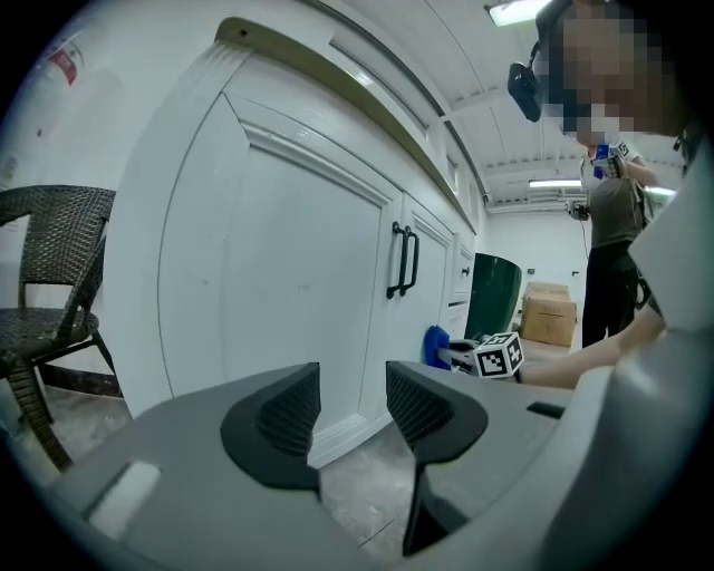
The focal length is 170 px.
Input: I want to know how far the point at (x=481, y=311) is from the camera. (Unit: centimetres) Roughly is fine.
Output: Around 88 cm
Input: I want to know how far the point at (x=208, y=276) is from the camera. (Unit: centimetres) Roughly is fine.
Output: Around 11 cm
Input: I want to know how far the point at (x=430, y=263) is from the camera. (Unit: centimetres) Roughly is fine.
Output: Around 38 cm
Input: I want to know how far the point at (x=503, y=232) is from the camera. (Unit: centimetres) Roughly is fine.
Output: Around 330 cm
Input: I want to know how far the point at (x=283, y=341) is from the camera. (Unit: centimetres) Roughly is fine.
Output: Around 16 cm
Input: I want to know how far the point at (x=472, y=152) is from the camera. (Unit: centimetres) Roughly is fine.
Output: Around 209 cm
